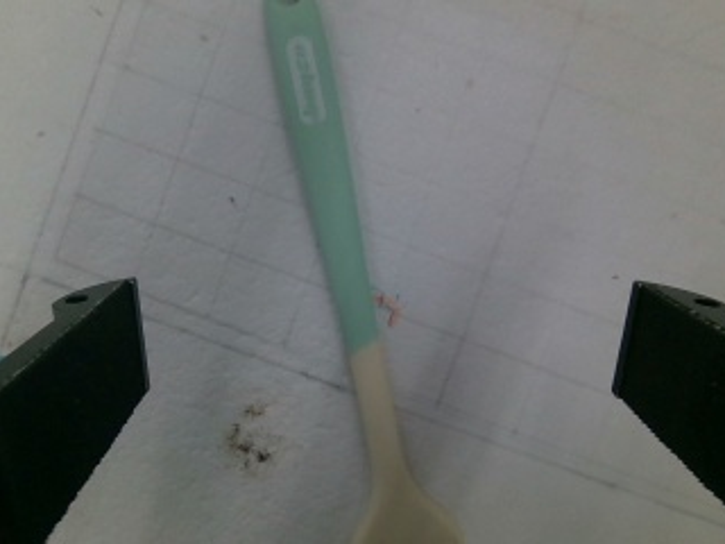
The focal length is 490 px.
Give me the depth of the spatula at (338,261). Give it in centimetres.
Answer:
13.8
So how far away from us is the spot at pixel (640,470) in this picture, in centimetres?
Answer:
14.9
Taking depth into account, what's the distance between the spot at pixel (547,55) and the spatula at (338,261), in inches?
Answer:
3.3
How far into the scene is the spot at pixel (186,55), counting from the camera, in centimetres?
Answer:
13.7
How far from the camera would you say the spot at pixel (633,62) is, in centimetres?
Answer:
14.4
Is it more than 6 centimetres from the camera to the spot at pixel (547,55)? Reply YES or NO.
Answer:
YES.
